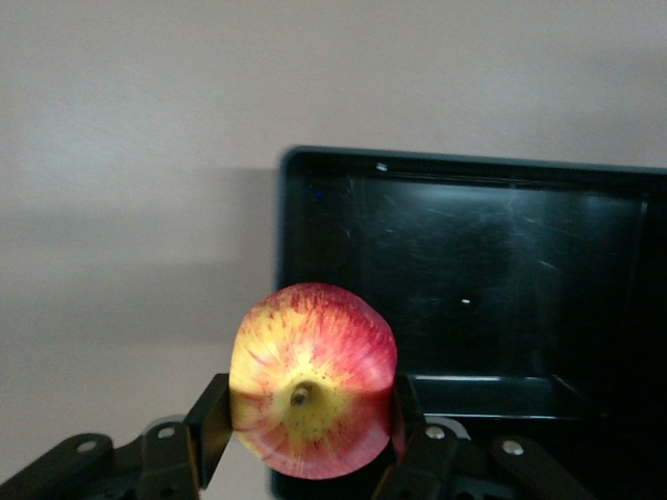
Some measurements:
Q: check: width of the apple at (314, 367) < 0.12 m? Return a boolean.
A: True
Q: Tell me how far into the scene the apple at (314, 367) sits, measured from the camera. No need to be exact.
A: 0.14 m
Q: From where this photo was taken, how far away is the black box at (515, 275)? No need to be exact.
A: 0.36 m
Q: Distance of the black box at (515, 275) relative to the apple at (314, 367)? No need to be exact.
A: 0.27 m
